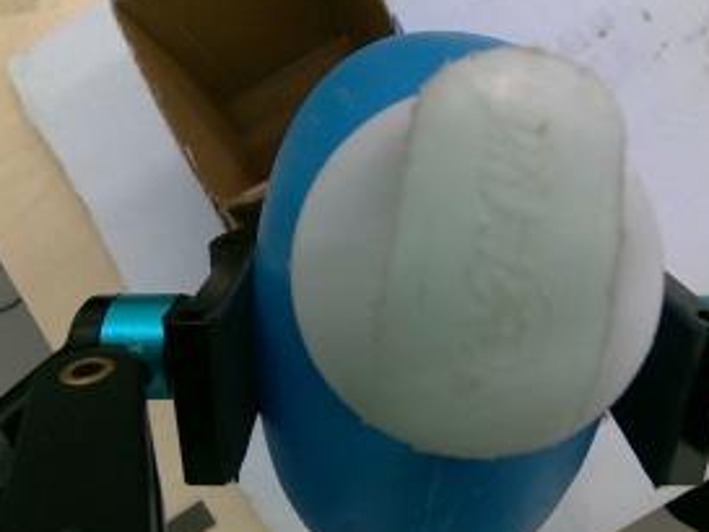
**What's the depth of the surface at column 531, row 465 in this frame?**
8.5 cm.

**Find the distance between the surface at column 302, row 63 and the surface at column 531, row 465.**
33.5 cm.

**I want to know how far the surface at column 11, row 175 is from the camera.**
40.2 cm.

